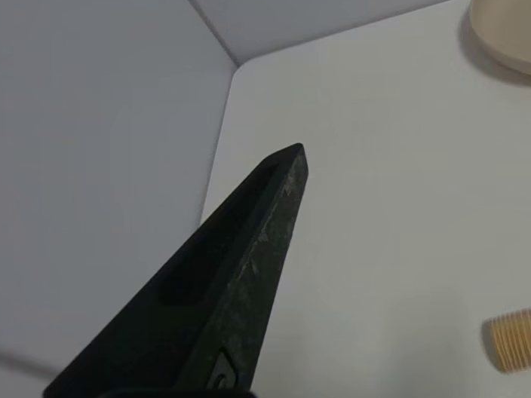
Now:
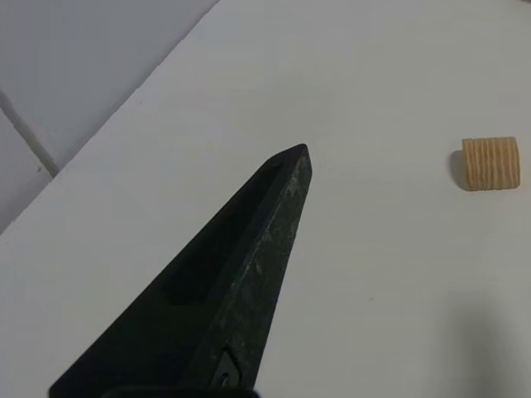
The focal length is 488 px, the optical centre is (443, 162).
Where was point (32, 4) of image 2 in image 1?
[81, 275]
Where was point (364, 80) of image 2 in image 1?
[378, 228]
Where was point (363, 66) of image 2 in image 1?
[373, 209]
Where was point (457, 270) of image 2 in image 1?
out of view
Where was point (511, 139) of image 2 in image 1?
[524, 318]
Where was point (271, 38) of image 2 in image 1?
hidden
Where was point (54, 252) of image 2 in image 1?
out of view
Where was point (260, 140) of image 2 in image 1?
[306, 327]
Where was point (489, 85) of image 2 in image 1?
[493, 215]
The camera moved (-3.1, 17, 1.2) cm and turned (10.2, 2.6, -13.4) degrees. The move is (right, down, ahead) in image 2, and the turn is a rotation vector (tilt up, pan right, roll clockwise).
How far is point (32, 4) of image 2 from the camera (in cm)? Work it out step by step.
Same point in image 1: (81, 275)
Lens distortion: small
Corrected for the turn = (81, 275) rotated by (-10.2, -2.6, 13.4) degrees = (0, 277)
Shift in y = 277 - 4 = 273 px
Pixels from centre = 277 - 162 = 115 px
Depth = (focal length * move down - pixels from centre * move ahead) / shift = (488 * 17 - 115 * 1.2) / 273 = (8296 - 138) / 273 = 8158 / 273 = 29.9 cm
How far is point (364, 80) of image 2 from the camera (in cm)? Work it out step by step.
Same point in image 1: (378, 228)
Lens distortion: small
Corrected for the turn = (378, 228) rotated by (-10.2, -2.6, 13.4) degrees = (328, 299)
Shift in y = 299 - 80 = 219 px
Pixels from centre = 299 - 162 = 137 px
Depth = (focal length * move down - pixels from centre * move ahead) / shift = (488 * 17 - 137 * 1.2) / 219 = (8296 - 164.4) / 219 = 8131.6 / 219 = 37.1 cm
